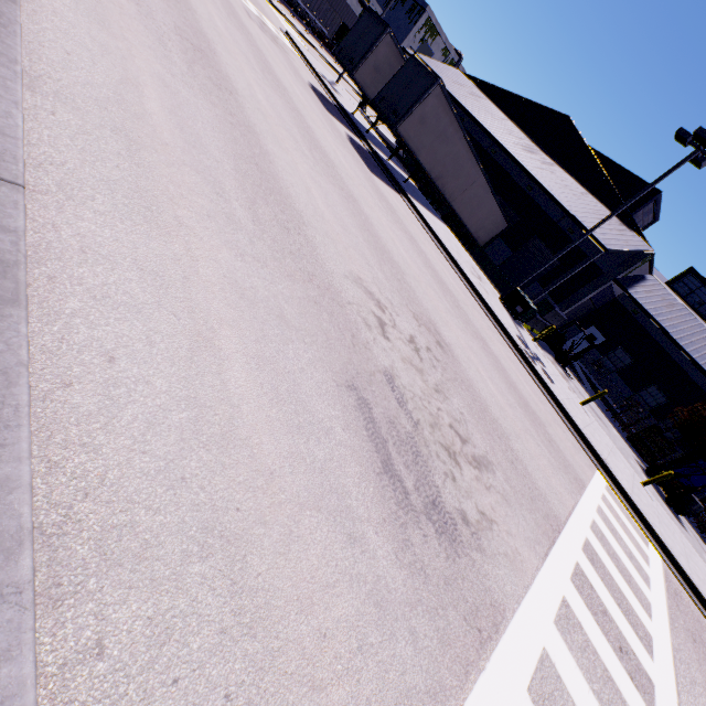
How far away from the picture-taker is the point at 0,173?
2.89 m

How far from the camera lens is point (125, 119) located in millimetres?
4773

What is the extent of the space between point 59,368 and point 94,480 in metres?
0.82

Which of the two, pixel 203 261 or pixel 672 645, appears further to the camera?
pixel 672 645

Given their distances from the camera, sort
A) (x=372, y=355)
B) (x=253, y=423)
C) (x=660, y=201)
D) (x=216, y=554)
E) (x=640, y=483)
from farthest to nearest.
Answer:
(x=660, y=201)
(x=640, y=483)
(x=372, y=355)
(x=253, y=423)
(x=216, y=554)

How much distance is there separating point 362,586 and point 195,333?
2736mm

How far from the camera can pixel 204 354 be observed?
333 centimetres

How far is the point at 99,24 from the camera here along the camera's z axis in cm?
595

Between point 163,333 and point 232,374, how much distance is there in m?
0.70

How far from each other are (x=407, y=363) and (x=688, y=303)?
3393 cm

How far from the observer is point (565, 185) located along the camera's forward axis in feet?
77.3

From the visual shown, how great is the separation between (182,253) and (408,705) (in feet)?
15.3

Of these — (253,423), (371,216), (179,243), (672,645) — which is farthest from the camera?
(371,216)

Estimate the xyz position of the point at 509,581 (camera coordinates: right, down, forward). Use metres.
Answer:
(2.02, 2.96, 4.56)

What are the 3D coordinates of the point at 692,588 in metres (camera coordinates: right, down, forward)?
(10.31, 7.16, 10.73)

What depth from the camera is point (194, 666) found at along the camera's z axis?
1978 millimetres

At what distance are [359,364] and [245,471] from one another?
8.60ft

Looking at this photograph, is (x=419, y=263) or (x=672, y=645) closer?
(x=672, y=645)

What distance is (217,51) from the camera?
1025 centimetres

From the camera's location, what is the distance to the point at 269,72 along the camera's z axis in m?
13.8

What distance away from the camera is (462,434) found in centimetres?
627

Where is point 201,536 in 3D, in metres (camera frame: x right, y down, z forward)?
(-1.03, 1.24, 2.39)

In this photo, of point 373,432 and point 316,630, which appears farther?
point 373,432
